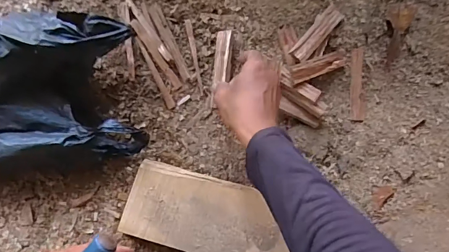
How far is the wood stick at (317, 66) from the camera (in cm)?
54.6
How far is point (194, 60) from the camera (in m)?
0.534
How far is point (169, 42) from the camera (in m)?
0.520
